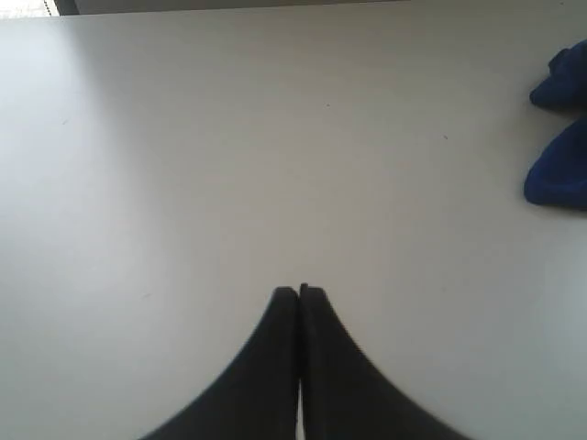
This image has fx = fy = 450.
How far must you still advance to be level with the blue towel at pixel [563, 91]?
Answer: 315 mm
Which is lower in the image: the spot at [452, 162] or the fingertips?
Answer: the fingertips
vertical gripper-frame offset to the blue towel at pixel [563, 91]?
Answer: up: 20 mm
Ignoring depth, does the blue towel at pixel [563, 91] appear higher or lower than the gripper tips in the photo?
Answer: higher
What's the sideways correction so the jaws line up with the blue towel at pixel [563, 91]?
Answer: right: 241 mm
